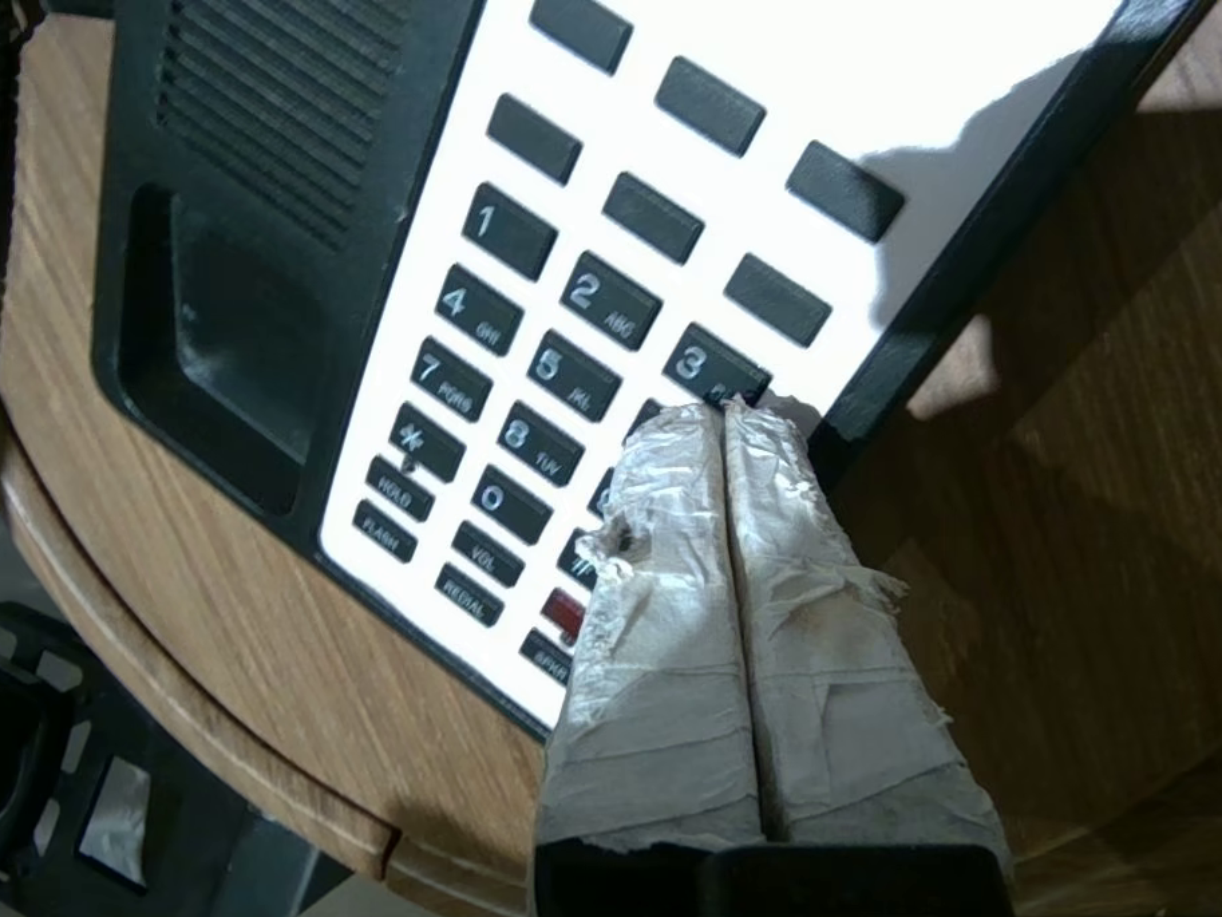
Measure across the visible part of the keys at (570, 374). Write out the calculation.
Physical span ≈ 1.5 cm
Edges: (536, 351), (611, 403)
Span in the image = √((611 - 536)² + (403 - 351)²) = 91 px
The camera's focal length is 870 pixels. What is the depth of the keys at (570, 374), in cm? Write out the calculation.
Distance from the camera = focal length · physical span / span in the image = 870 · 1.5 / 91 = 14.3 cm
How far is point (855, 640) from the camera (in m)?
0.082
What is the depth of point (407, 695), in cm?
23.1
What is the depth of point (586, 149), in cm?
12.1
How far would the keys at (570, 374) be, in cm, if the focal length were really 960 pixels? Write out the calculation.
Distance from the camera = focal length · physical span / span in the image = 960 · 1.5 / 91 = 15.8 cm
